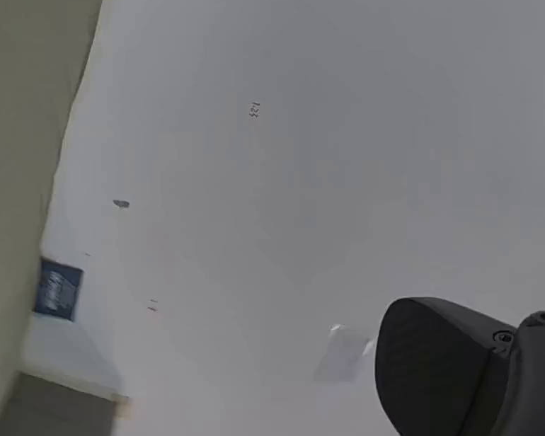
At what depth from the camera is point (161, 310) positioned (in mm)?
1130

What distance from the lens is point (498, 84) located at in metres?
1.249

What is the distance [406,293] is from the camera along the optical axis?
4.309 feet

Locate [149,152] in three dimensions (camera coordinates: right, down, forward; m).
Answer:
(-0.322, -0.169, 1.019)

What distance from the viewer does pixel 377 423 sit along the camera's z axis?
1.430 meters

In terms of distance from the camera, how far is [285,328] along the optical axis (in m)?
1.234

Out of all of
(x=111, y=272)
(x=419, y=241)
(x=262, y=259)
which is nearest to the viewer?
(x=111, y=272)

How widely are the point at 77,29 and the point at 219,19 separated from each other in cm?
40.7

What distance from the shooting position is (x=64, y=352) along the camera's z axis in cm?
109.5

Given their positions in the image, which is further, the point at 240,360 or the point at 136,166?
the point at 240,360

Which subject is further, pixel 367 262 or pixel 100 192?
pixel 367 262

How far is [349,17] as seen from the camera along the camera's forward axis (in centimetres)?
107.2

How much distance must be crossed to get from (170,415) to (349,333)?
0.616 metres

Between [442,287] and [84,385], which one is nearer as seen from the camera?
[84,385]

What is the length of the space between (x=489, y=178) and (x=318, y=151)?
657 mm

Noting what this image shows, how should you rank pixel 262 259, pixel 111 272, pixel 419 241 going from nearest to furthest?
pixel 111 272 < pixel 262 259 < pixel 419 241

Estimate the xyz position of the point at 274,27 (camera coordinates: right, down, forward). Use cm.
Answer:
(2.4, -51.3, 102.6)

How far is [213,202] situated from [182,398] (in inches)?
25.60

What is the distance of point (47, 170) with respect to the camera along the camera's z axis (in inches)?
32.62

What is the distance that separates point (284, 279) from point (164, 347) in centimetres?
40.1

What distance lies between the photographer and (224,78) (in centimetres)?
102.3

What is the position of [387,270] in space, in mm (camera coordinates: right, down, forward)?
(365, 176, 1274)

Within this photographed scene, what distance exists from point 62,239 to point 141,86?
18.94 inches
